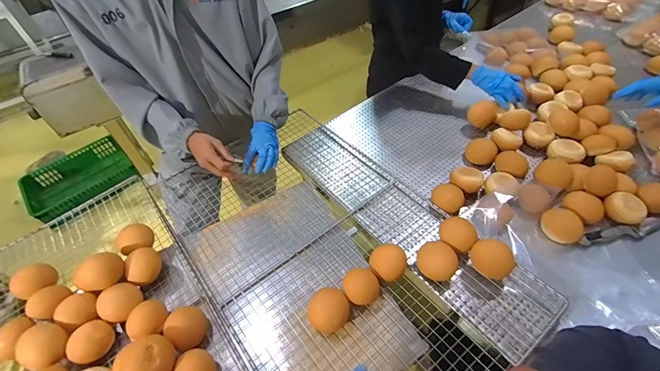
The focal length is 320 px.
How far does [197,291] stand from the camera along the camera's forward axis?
27.48 inches

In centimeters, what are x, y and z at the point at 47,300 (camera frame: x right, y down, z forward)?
(-58.8, 24.0, 67.0)

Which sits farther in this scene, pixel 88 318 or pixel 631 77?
pixel 631 77

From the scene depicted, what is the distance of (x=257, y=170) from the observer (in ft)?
2.869

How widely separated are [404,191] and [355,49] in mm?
1441

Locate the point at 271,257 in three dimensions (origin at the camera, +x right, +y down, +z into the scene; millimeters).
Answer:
(-137, 168, 751)

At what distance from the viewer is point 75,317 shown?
2.066 ft

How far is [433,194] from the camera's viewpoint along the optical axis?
80.2 centimetres

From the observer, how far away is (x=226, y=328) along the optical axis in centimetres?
64.1

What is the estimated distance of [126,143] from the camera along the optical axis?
154.7 centimetres

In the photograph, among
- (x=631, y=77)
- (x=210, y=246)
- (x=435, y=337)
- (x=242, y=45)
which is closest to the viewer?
(x=435, y=337)

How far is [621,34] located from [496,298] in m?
1.229

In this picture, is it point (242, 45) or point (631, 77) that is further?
point (631, 77)

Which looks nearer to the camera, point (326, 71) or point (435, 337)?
point (435, 337)

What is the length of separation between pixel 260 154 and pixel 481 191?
0.585 metres

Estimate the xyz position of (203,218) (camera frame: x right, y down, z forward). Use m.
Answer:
(-0.328, 0.085, 0.832)

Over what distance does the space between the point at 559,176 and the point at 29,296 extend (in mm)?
1240

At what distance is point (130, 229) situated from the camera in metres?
0.755

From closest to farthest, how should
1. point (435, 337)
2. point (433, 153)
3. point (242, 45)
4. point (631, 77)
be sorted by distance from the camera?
1. point (435, 337)
2. point (242, 45)
3. point (433, 153)
4. point (631, 77)

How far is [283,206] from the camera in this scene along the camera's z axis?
84.1cm

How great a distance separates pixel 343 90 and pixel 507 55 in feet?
3.626

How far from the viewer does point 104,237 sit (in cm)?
80.0

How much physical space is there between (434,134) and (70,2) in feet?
3.167
